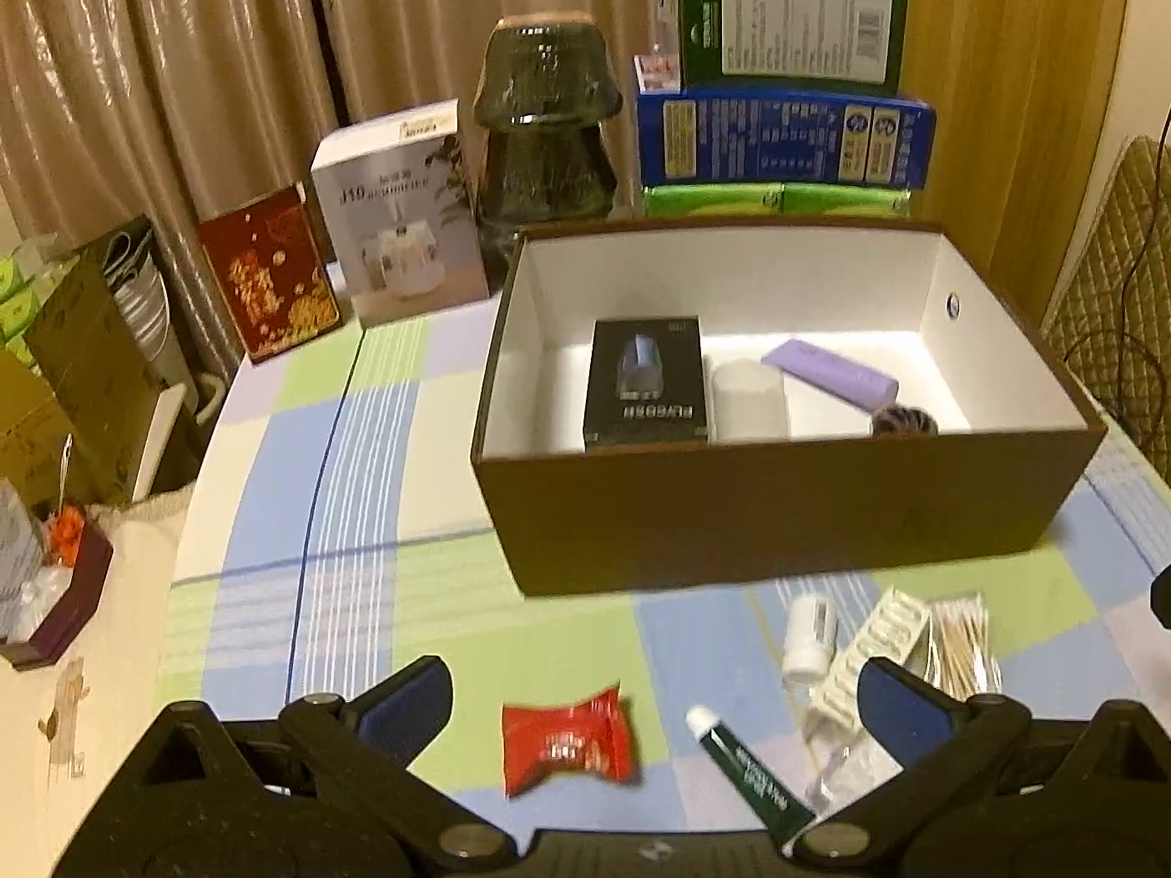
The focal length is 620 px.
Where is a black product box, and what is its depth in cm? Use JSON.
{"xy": [647, 373], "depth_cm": 41.8}
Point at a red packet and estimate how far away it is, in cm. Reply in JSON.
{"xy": [586, 735], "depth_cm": 28.1}
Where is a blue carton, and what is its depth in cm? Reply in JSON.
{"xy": [707, 132], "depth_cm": 47.5}
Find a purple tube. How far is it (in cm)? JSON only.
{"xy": [841, 377], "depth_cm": 45.0}
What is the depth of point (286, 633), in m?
0.35
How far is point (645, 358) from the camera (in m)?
0.43
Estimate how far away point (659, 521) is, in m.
0.31
